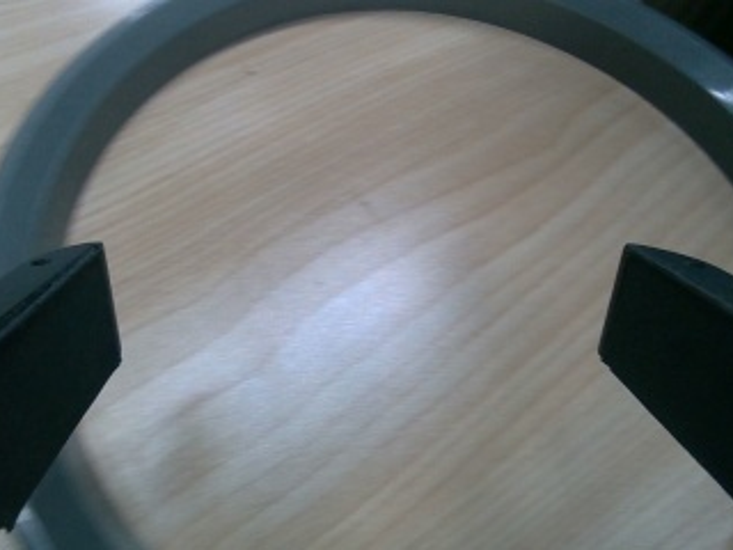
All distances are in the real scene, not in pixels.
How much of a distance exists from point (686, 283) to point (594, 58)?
16.0 cm

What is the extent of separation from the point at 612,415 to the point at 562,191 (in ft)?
0.247

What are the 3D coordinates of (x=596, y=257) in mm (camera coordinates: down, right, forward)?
(-6, 73, 164)

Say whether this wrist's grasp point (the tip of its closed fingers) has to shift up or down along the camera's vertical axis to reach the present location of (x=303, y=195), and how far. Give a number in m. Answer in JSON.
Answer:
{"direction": "up", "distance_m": 0.021}

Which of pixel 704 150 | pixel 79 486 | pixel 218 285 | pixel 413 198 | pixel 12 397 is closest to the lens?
pixel 12 397

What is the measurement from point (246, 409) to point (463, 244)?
0.272 feet

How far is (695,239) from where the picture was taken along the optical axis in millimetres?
172

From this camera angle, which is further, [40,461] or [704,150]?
[704,150]

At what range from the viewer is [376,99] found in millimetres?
183

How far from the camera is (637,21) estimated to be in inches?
7.61

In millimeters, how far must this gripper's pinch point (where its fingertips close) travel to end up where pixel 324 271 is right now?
43

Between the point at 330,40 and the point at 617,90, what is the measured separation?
0.114 metres

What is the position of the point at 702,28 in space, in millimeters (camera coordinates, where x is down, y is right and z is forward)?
(-94, 128, 198)

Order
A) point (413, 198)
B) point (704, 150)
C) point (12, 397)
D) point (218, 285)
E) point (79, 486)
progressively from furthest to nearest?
point (704, 150) > point (413, 198) > point (218, 285) > point (79, 486) > point (12, 397)

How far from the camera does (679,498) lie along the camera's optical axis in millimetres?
134

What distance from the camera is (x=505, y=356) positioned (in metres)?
0.145

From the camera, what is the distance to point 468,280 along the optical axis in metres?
0.155

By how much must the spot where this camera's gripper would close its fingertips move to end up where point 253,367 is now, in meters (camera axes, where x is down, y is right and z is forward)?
(0.030, -0.028, 0.026)

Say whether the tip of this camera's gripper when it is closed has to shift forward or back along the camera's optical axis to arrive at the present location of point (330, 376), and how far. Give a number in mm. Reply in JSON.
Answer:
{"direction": "forward", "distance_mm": 28}

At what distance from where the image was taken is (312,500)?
0.122 m

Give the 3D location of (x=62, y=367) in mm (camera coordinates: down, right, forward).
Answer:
(13, -43, 68)

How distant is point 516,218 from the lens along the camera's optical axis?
16.7 centimetres

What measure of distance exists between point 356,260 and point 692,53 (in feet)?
0.484

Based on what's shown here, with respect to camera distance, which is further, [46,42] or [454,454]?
[46,42]

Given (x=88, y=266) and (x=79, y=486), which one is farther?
(x=79, y=486)

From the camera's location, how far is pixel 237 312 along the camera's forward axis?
5.53 inches

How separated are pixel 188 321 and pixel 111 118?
0.077 metres
